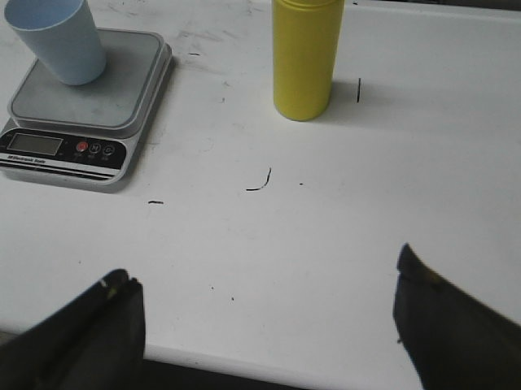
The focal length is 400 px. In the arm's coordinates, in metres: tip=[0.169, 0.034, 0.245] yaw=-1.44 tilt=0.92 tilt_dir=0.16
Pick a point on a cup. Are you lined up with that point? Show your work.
Cup: at (57, 28)
Going straight down, the gripper lands at: (281, 386)
Offset right in the image ~ -0.189 m
Offset up in the image ~ 0.282 m
Image right, in the arm's axes = (cos(yaw), sin(yaw)) = (cos(-1.44), sin(-1.44)) = (0.130, -0.991)
Image up, in the arm's axes = (-sin(yaw), cos(yaw)) = (0.991, 0.130)
Move = offset right * image right + offset up * image up = -0.189 * (0.130, -0.991) + 0.282 * (0.991, 0.130) = (0.255, 0.224) m
New position = tip + move = (0.169, 0.034) + (0.255, 0.224) = (0.424, 0.258) m
Distance to move = sqrt(0.255**2 + 0.224**2) = 0.339 m
Lined up (within 0.02 m)? 0.339 >= 0.02, so no
